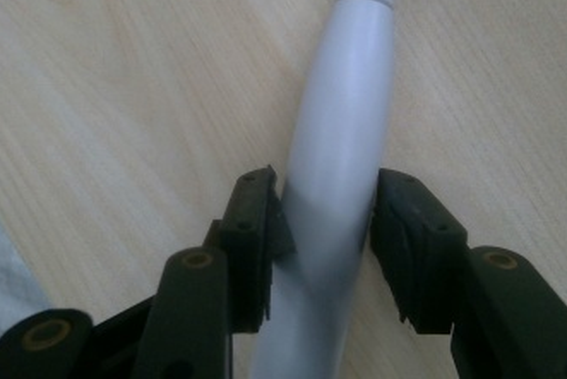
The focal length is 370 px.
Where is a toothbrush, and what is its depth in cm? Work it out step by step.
Pixel: (338, 144)
Edge pixels: (288, 166), (375, 182)
Span in the image = √((375 − 288)² + (182 − 166)²) = 88 px
Actual span ≈ 2.2 cm
Depth = focal length × actual span / span in the image = 370 × 2.2 / 88 = 9.3 cm
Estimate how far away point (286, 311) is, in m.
0.090
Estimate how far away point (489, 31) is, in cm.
11.4
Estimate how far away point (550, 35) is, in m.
0.113
